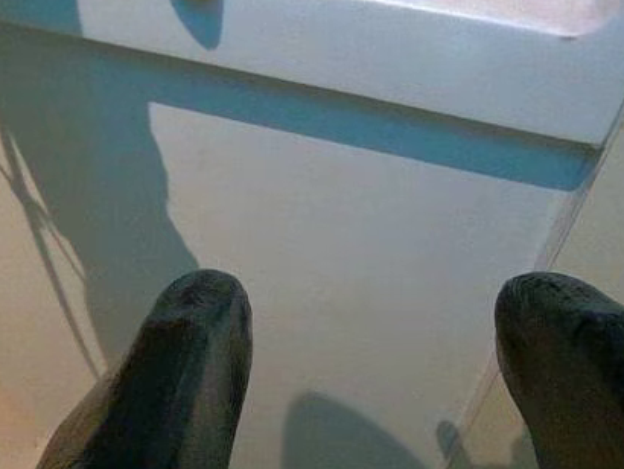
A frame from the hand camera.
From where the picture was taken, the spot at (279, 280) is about 0.323 m away.
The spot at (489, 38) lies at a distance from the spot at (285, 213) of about 0.132 m.
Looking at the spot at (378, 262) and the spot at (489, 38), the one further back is the spot at (378, 262).
